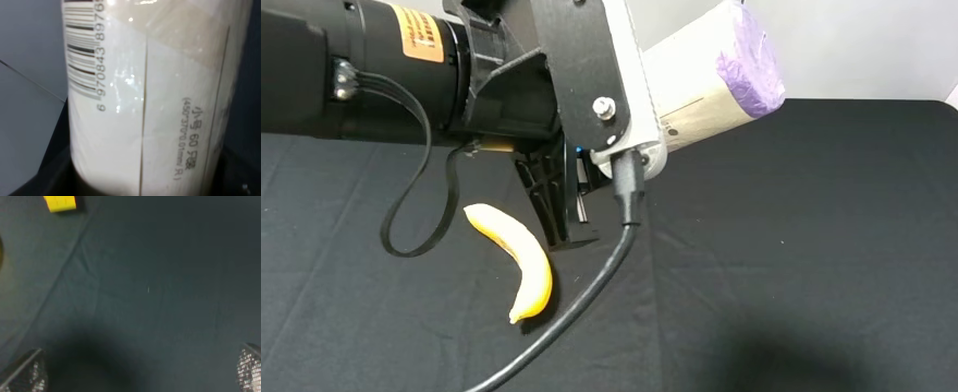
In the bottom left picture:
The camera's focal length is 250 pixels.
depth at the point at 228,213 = 53.3 cm
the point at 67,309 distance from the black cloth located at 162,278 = 18.4 cm
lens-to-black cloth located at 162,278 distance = 46.9 cm
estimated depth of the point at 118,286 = 45.9 cm
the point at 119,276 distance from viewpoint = 46.7 cm
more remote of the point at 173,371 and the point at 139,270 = the point at 139,270
